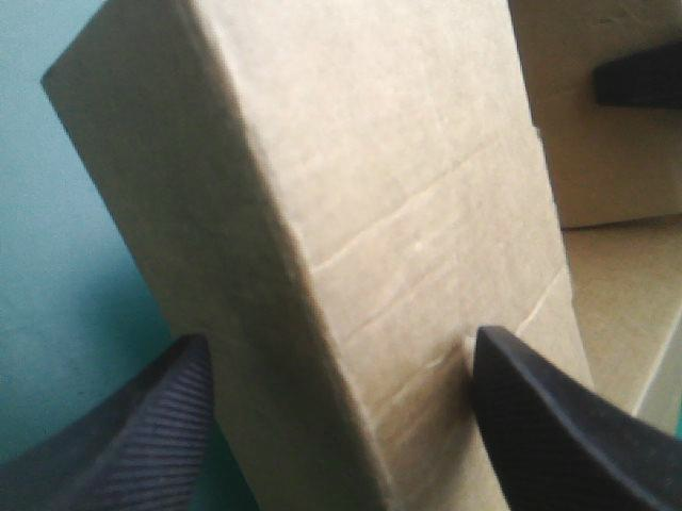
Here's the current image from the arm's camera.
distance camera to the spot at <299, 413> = 11.5 centimeters
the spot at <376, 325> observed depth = 10.4 centimeters
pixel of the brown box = <394, 192>
